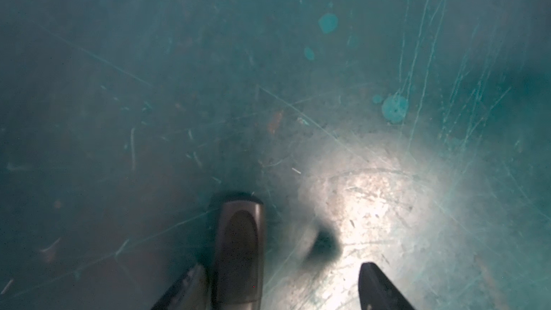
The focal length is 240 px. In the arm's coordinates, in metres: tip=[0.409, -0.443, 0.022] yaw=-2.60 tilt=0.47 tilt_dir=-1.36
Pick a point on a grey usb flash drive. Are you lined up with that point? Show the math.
Grey usb flash drive: pixel (240, 255)
Spot straight below the gripper: (284, 255)
Offset right in the image ≈ -0.018 m
Offset up in the image ≈ 0.004 m
Image right, in the arm's axes = (cos(yaw), sin(yaw)) = (cos(-2.60), sin(-2.60)) = (-0.857, -0.516)
Image up, in the arm's axes = (-sin(yaw), cos(yaw)) = (0.516, -0.857)
Move = offset right × image right + offset up × image up = -0.018 × (-0.857, -0.516) + 0.004 × (0.516, -0.857) = (0.017, 0.006) m
New position = tip + move = (0.409, -0.443) + (0.017, 0.006) = (0.426, -0.437) m
Distance to move = √(0.017² + 0.006²) = 0.018 m
Lined up (within 0.02 m)? 0.018 < 0.02, so yes
